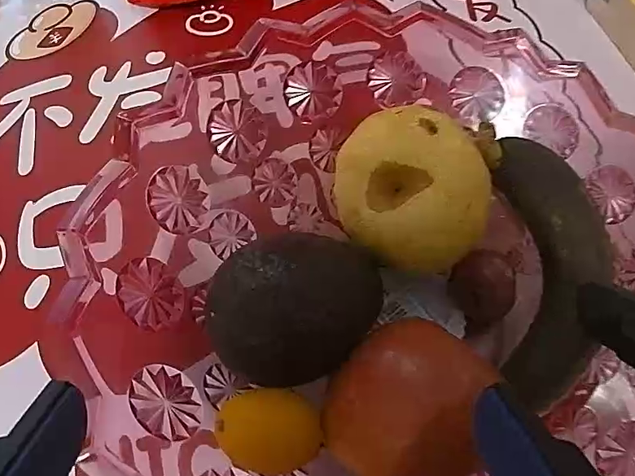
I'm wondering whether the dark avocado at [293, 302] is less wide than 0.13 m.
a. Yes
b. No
a. Yes
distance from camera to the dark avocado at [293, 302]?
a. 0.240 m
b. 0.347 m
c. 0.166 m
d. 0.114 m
c. 0.166 m
